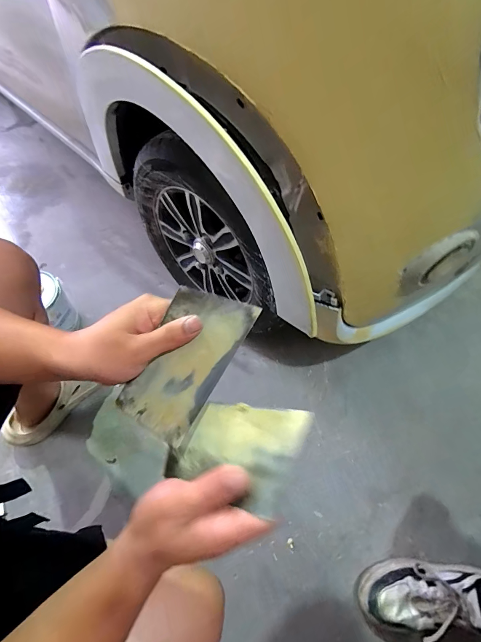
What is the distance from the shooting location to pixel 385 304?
1.974 feet

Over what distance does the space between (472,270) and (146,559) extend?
0.849 metres

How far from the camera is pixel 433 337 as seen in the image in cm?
95.0

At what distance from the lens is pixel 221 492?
249 mm

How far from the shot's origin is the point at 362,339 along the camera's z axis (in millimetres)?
723

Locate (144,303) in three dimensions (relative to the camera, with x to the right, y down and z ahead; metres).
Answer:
(-0.086, -0.015, 0.302)

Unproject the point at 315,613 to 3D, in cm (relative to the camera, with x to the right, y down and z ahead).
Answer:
(14.1, 55.1, 63.1)

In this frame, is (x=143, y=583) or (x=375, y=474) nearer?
(x=143, y=583)

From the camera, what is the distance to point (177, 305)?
0.305 m

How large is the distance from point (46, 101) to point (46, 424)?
875mm

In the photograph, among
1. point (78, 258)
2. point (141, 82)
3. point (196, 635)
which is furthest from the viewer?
point (78, 258)

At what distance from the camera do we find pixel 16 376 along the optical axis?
1.073 ft

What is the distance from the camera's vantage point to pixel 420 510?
748 mm

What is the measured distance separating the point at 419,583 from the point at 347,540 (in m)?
0.137

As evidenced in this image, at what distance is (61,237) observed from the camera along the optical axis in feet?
3.543

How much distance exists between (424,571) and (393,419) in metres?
0.320

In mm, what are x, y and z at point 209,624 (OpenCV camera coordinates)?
(-41, 391, 432)

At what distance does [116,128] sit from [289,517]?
89.5 cm

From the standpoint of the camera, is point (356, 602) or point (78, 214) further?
point (78, 214)

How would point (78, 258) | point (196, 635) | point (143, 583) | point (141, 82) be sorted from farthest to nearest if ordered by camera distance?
point (78, 258)
point (141, 82)
point (196, 635)
point (143, 583)

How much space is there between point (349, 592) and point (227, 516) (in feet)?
1.976

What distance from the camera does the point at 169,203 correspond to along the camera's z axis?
2.474 feet
